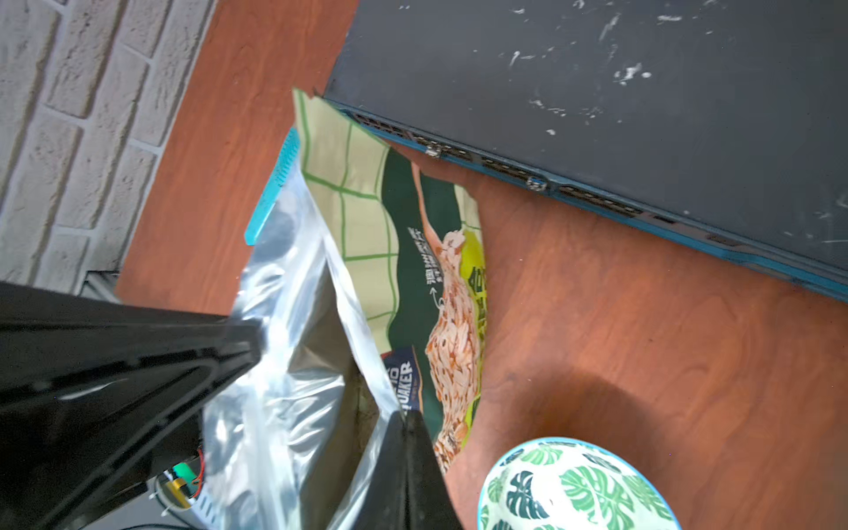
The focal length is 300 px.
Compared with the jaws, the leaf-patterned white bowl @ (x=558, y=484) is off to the right.
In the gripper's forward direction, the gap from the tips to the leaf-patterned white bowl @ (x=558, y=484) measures 75 mm.
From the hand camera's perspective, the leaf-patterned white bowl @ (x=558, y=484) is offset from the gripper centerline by 165 mm down.
